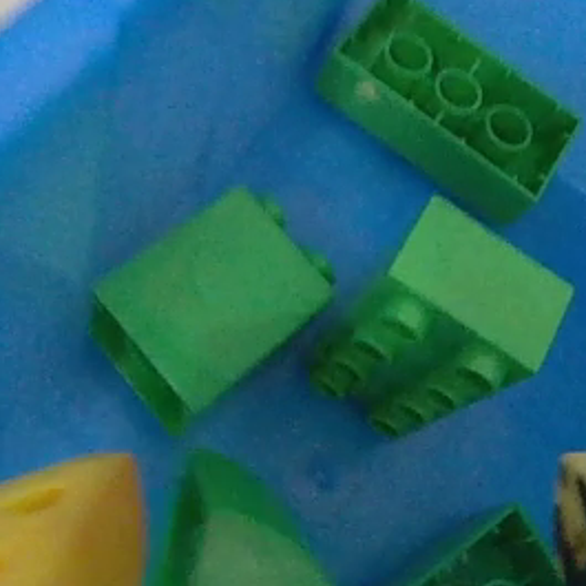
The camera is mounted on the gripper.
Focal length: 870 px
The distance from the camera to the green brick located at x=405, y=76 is 22.3 centimeters.
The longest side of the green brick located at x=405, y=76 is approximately 6.4 centimeters.
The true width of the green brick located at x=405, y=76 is 3.5 centimeters.
